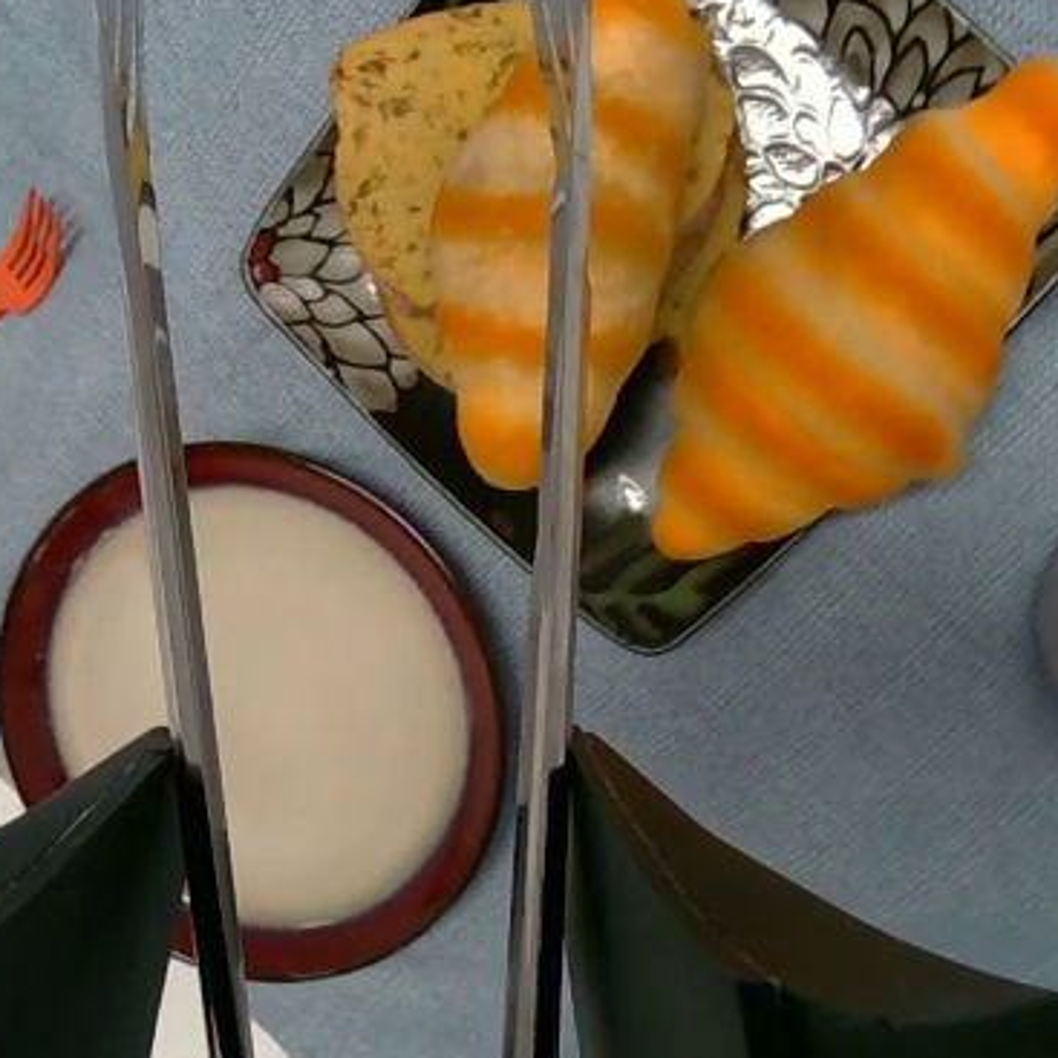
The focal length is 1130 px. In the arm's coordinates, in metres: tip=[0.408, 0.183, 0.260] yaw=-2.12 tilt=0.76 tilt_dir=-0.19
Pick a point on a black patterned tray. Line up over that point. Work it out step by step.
Black patterned tray: pixel (652, 603)
Where the gripper would land: (627, 562)
Gap right in the image: about 0.009 m
Gap up in the image: about -0.013 m
Image right, in the arm's axes = (cos(yaw), sin(yaw)) = (cos(-2.12), sin(-2.12)) = (-0.522, -0.853)
Image up, in the arm's axes = (-sin(yaw), cos(yaw)) = (0.853, -0.522)
Move = gap right * image right + gap up * image up = 0.009 * (-0.522, -0.853) + (-0.013) * (0.853, -0.522) = (-0.016, -0.001) m
New position = tip + move = (0.408, 0.183) + (-0.016, -0.001) = (0.392, 0.182) m
Length of the move = sqrt((-0.016)^2 + (-0.001)^2) = 0.016 m
Lined up before moving (within 0.02 m)? 0.016 < 0.02, so yes
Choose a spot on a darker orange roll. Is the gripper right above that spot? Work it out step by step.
Darker orange roll: pixel (851, 304)
Where the gripper would land: (627, 562)
Gap right in the image: about 0.061 m
Gap up in the image: about 0.073 m
Image right, in the arm's axes = (cos(yaw), sin(yaw)) = (cos(-2.12), sin(-2.12)) = (-0.522, -0.853)
Image up, in the arm's axes = (-sin(yaw), cos(yaw)) = (0.853, -0.522)
Move = gap right * image right + gap up * image up = 0.061 * (-0.522, -0.853) + 0.073 * (0.853, -0.522) = (0.030, -0.090) m
New position = tip + move = (0.408, 0.183) + (0.030, -0.090) = (0.438, 0.093) m
Length of the move = sqrt(0.030^2 + (-0.090)^2) = 0.095 m
Lined up (within 0.02 m)? 0.095 >= 0.02, so no
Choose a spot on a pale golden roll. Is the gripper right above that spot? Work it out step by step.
Pale golden roll: pixel (494, 243)
Where the gripper would land: (627, 562)
Gap right in the image: about -0.025 m
Gap up in the image: about 0.087 m
Image right, in the arm's axes = (cos(yaw), sin(yaw)) = (cos(-2.12), sin(-2.12)) = (-0.522, -0.853)
Image up, in the arm's axes = (-sin(yaw), cos(yaw)) = (0.853, -0.522)
Move = gap right * image right + gap up * image up = -0.025 * (-0.522, -0.853) + 0.087 * (0.853, -0.522) = (0.087, -0.024) m
New position = tip + move = (0.408, 0.183) + (0.087, -0.024) = (0.495, 0.159) m
Length of the move = sqrt(0.087^2 + (-0.024)^2) = 0.090 m
Lined up (within 0.02 m)? 0.090 >= 0.02, so no
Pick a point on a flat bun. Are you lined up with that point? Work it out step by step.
Flat bun: pixel (396, 99)
Where the gripper would land: (627, 562)
Gap right in the image: about -0.062 m
Gap up in the image: about 0.132 m
Image right, in the arm's axes = (cos(yaw), sin(yaw)) = (cos(-2.12), sin(-2.12)) = (-0.522, -0.853)
Image up, in the arm's axes = (-sin(yaw), cos(yaw)) = (0.853, -0.522)
Move = gap right * image right + gap up * image up = -0.062 * (-0.522, -0.853) + 0.132 * (0.853, -0.522) = (0.145, -0.016) m
New position = tip + move = (0.408, 0.183) + (0.145, -0.016) = (0.553, 0.167) m
Length of the move = sqrt(0.145^2 + (-0.016)^2) = 0.146 m
Lined up (within 0.02 m)? 0.146 >= 0.02, so no
